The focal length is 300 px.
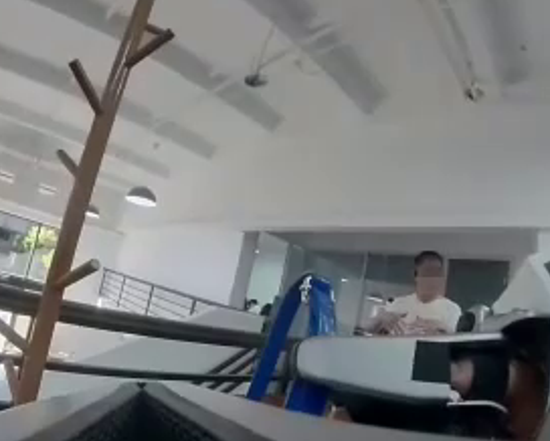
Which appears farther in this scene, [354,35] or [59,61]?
[59,61]

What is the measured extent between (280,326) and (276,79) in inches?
155.06

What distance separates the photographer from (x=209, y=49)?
337.4 centimetres

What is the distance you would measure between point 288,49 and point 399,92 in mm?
1417

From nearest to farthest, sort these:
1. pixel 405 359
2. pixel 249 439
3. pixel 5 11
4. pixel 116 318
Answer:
pixel 249 439
pixel 405 359
pixel 116 318
pixel 5 11

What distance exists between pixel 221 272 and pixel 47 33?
4427mm

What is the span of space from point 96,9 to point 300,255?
5112 millimetres

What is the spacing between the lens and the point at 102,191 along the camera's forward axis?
21.077ft

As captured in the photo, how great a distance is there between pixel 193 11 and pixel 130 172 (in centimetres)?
418.5

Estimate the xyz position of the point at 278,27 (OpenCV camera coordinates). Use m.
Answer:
(0.137, -1.759, 2.692)

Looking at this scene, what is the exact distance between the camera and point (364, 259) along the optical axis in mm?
5575

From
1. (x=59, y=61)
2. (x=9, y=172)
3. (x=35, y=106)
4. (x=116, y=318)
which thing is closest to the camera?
(x=116, y=318)

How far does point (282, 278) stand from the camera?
5735 millimetres

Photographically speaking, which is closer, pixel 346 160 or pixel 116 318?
pixel 116 318

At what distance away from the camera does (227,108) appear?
14.360 feet

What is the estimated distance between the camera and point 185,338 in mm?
1227

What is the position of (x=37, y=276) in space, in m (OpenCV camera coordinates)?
(-5.461, 1.345, 5.612)

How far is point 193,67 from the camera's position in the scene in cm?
361.2

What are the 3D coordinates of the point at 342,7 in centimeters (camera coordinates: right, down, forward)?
(72.9, -186.5, 261.6)

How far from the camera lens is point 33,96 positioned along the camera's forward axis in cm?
376.4

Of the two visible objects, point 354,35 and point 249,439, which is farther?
point 354,35

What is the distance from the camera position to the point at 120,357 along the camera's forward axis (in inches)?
91.70

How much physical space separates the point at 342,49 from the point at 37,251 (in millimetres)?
7150
